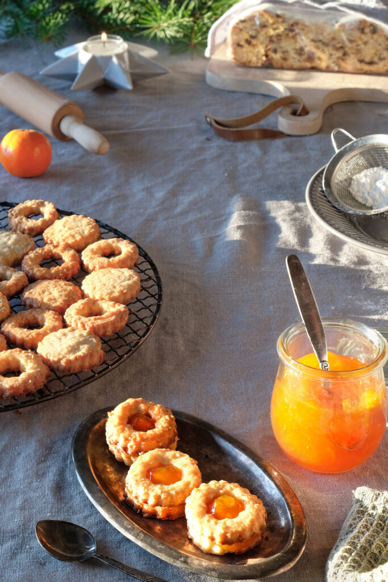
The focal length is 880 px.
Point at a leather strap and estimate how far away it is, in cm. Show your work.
Location: (253, 133)
Edge pixels: (214, 132), (305, 106)
Size in the image = sqrt((305 - 214)^2 + (132 - 106)^2) = 95 px
Physical size ≈ 10.1 cm
Distance = focal length * physical size / size in the image = 880 * 10.1 / 95 = 93.6 cm
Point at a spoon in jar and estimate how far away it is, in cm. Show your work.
Location: (308, 310)
Edge pixels: (291, 255), (326, 369)
Size in the image = sqrt((326 - 291)^2 + (369 - 255)^2) = 119 px
Physical size ≈ 7.6 cm
Distance = focal length * physical size / size in the image = 880 * 7.6 / 119 = 56.2 cm
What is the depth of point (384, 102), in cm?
103.6
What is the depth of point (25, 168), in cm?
86.1
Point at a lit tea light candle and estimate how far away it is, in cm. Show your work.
Location: (105, 45)
Edge pixels: (82, 46), (126, 45)
Size in the image = sqrt((126 - 82)^2 + (46 - 45)^2) = 44 px
Physical size ≈ 5.1 cm
Distance = focal length * physical size / size in the image = 880 * 5.1 / 44 = 102.0 cm
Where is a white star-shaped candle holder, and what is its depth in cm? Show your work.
Location: (104, 64)
Edge pixels: (40, 72), (166, 69)
Size in the image = sqrt((166 - 40)^2 + (72 - 69)^2) = 126 px
Physical size ≈ 14.7 cm
Distance = focal length * physical size / size in the image = 880 * 14.7 / 126 = 102.7 cm
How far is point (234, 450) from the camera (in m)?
0.570
